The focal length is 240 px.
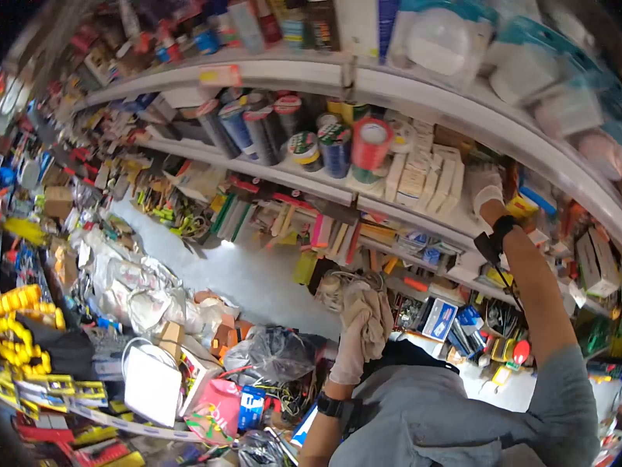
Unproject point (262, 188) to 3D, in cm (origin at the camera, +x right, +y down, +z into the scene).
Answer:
(-17.5, -16.0, 84.0)

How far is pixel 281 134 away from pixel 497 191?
0.500 metres

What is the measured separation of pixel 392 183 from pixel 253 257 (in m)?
1.111

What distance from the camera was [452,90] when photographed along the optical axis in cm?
19.7

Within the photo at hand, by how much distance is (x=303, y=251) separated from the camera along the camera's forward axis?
125.6 cm

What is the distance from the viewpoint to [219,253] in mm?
1517

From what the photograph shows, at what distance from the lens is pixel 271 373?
2.878 feet

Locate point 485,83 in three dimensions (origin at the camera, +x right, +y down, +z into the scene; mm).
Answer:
(198, -176, 179)

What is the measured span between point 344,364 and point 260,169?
529 millimetres

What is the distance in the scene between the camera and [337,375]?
1.193 ft

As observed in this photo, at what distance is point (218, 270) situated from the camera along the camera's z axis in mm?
1539

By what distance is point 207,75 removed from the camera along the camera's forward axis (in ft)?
1.002

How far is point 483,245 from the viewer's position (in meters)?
0.367

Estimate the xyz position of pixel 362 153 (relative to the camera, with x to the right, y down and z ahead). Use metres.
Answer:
(0.098, -0.154, 0.436)

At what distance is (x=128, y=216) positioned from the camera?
6.158 feet

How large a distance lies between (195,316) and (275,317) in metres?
0.523
